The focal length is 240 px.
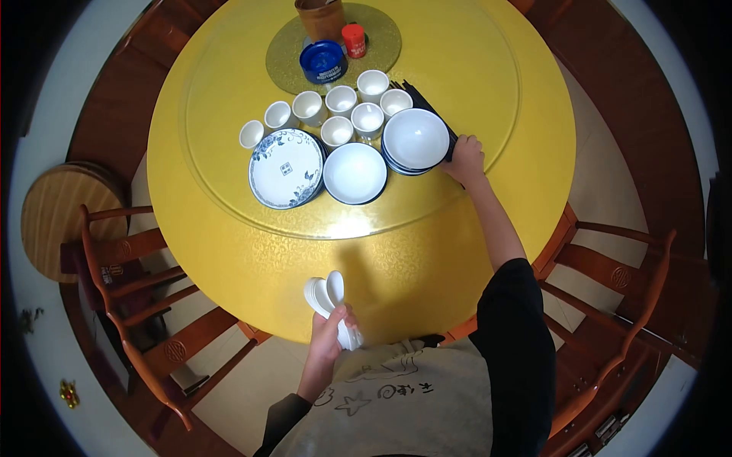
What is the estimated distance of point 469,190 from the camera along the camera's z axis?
380 mm

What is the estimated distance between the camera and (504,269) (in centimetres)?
33.3

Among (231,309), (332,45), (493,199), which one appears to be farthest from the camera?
(231,309)

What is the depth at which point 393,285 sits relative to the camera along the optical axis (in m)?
0.534

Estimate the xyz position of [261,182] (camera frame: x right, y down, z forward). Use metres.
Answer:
(-0.213, -0.096, 0.433)

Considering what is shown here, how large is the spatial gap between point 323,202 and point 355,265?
0.523ft

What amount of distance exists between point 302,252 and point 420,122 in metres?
0.385

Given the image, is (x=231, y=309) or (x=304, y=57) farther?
(x=231, y=309)

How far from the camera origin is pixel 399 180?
0.504m

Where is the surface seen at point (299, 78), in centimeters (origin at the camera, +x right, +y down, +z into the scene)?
(-17.0, -38.1, 47.8)

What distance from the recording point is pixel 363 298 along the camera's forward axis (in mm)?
539

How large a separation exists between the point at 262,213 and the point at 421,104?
0.453m

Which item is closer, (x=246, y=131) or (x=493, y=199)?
(x=493, y=199)

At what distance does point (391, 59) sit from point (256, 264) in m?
0.628

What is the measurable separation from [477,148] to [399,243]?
0.889ft

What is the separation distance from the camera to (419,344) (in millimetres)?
488

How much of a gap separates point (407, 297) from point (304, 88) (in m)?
0.569

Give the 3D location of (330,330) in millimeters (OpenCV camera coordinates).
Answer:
(-58, 156, 339)

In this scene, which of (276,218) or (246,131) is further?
(276,218)

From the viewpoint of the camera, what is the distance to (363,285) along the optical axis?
53.5cm

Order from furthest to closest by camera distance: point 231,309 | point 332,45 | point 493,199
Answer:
point 231,309 > point 332,45 > point 493,199

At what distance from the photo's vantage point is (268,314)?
56.3 centimetres

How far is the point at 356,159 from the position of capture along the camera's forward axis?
407mm
